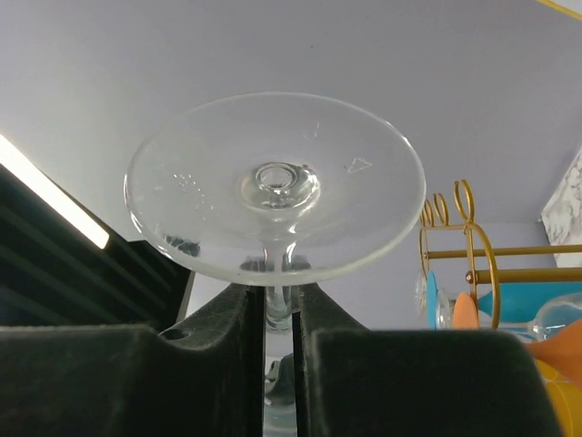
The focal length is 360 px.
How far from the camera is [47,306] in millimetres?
1766

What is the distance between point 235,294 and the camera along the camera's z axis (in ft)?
0.333

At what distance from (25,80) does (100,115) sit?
129 mm

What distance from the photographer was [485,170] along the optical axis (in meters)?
0.783

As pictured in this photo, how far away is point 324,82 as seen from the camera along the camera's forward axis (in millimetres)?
620

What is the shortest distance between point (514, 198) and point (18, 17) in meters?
1.043

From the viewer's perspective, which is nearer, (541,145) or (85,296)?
(541,145)

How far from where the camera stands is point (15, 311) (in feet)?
5.286

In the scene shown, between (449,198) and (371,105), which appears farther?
(449,198)

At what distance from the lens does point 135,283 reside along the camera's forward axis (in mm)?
2408

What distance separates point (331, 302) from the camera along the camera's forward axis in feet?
0.310

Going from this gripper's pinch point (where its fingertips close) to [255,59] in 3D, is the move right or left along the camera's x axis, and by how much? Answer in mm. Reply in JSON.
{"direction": "left", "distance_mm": 57}

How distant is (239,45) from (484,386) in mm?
626

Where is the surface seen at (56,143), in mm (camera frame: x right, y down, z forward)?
(-524, -172, 779)

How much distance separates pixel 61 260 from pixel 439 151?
6.229 feet

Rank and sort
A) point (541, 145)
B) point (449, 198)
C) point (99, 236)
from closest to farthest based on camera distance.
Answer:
1. point (541, 145)
2. point (449, 198)
3. point (99, 236)

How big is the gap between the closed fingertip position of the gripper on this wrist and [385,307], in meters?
0.790

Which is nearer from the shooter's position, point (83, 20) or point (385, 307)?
point (83, 20)

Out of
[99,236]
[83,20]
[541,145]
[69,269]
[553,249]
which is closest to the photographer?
[553,249]

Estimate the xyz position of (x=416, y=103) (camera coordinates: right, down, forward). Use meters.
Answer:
(0.223, -0.214, 0.646)

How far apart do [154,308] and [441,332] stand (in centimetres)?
285.3

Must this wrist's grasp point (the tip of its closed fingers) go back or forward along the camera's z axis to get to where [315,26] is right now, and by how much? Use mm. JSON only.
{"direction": "forward", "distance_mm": 390}

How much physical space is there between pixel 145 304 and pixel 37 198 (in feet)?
3.605

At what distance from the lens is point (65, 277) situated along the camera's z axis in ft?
6.126

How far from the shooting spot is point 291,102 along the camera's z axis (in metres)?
0.099

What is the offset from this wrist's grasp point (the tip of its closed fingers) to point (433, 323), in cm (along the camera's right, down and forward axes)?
(16.3, 9.6, 24.9)

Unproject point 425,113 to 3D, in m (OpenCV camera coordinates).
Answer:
(0.246, -0.202, 0.665)
